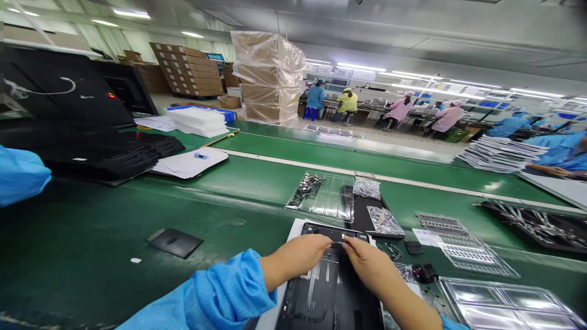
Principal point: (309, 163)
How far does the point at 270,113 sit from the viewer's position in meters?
1.248

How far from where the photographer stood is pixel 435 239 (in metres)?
0.443

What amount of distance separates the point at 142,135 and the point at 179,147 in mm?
506

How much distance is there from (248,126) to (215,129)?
54.5 centimetres

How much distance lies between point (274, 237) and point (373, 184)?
1.545 ft

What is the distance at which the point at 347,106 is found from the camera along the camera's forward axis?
362.9 centimetres

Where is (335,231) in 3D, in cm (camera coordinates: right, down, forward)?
(6.6, 23.1, 36.3)

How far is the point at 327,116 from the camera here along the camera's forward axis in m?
4.740

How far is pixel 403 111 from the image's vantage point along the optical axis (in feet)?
12.112

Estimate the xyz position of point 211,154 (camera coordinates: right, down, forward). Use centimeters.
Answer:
(-46.1, -5.8, 66.4)

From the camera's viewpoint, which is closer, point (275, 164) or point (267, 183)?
point (267, 183)

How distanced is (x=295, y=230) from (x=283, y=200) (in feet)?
0.553

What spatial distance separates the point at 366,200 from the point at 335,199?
12.6 centimetres

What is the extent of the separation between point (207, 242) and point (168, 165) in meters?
0.463

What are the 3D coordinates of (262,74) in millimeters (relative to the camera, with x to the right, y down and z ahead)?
(-335, -841, 1005)

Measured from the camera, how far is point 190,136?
32.72 inches

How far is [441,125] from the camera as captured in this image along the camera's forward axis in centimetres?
385.9

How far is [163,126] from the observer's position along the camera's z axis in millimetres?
882

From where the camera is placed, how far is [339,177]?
2.134 feet
